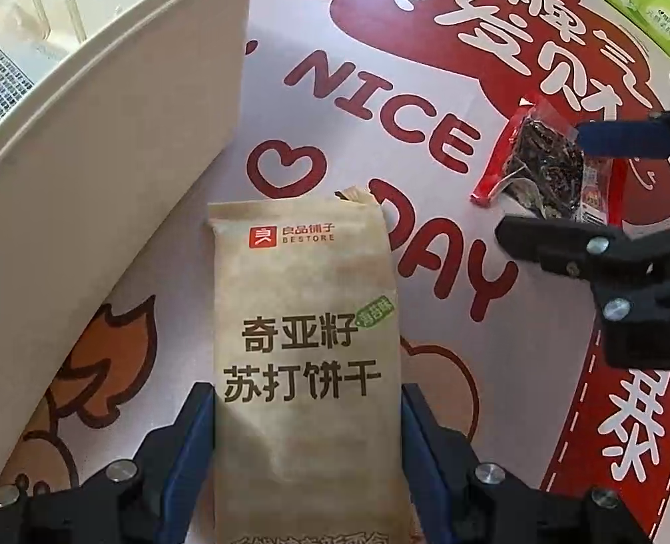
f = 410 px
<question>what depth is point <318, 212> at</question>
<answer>5.4 inches.</answer>
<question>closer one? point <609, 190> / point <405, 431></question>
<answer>Point <405, 431>.</answer>
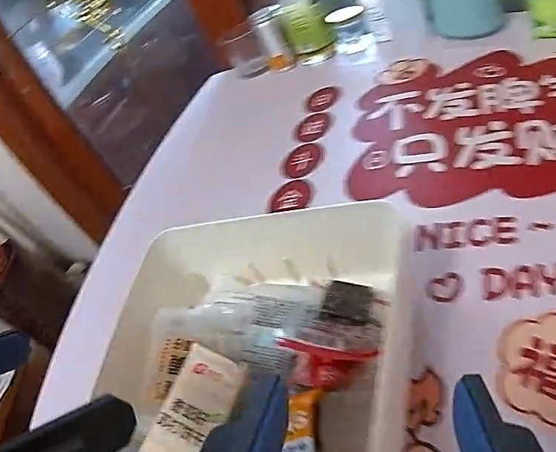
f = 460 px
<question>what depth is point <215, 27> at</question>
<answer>32.1 inches.</answer>
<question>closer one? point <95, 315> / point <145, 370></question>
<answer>Point <145, 370>.</answer>
